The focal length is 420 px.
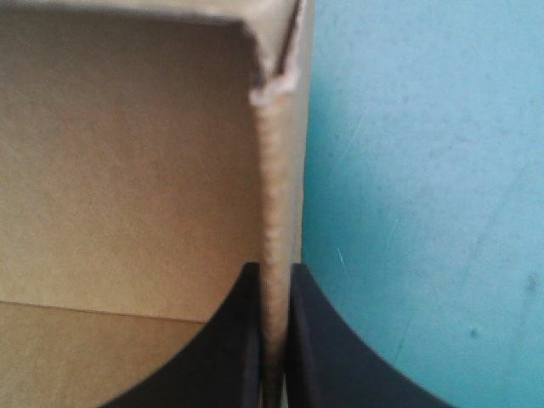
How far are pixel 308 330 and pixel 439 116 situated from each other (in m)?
0.161

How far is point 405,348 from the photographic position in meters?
0.221

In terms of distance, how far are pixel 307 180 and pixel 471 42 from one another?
104 mm

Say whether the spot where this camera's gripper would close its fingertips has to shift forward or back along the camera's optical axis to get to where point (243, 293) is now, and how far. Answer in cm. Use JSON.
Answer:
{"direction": "back", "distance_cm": 2.3}

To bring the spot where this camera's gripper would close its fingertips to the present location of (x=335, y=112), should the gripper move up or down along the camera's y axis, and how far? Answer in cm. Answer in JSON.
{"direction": "up", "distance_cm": 6.9}

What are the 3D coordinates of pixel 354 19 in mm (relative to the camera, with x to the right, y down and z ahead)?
(42, -84, 214)

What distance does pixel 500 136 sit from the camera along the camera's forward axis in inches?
8.15

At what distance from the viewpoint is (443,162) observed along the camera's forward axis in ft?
0.696

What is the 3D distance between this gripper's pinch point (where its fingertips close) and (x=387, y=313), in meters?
0.121

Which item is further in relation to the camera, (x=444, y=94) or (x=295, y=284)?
(x=444, y=94)

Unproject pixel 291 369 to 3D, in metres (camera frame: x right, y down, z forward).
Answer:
(0.004, 0.040, 0.092)

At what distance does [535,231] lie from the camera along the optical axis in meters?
0.207

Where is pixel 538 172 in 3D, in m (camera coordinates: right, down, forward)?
(0.130, -0.005, 0.206)

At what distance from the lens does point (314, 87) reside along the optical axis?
220mm

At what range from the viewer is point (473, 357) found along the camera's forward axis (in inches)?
8.49

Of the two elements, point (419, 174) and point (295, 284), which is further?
point (419, 174)

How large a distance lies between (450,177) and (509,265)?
52 mm

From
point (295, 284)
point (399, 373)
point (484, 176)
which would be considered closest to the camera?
point (399, 373)

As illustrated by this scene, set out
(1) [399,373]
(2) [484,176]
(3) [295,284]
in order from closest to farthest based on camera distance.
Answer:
(1) [399,373] < (3) [295,284] < (2) [484,176]

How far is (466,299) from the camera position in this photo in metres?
0.215

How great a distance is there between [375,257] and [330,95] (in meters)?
0.088

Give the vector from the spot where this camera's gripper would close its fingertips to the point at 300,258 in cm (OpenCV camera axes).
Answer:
(1.4, 0.8, 10.1)

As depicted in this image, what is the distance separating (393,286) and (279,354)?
13.5 cm

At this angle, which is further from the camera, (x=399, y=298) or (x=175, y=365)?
(x=399, y=298)

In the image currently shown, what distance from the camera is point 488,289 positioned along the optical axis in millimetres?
213

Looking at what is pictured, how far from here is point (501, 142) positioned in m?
0.207

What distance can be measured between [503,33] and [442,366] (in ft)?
0.554
